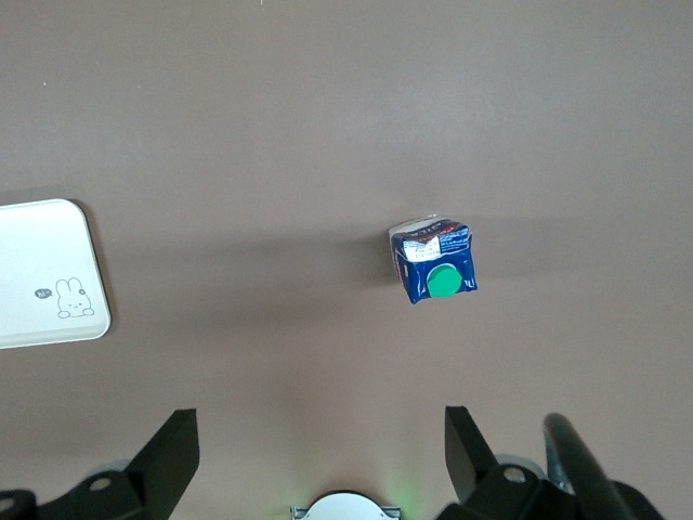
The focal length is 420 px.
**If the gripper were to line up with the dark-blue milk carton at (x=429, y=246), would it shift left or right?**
Right.

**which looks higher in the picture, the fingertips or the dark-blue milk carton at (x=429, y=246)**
The dark-blue milk carton at (x=429, y=246).

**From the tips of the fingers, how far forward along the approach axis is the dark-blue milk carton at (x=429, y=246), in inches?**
Around 9.6 in.

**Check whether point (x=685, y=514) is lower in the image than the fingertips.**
Yes.

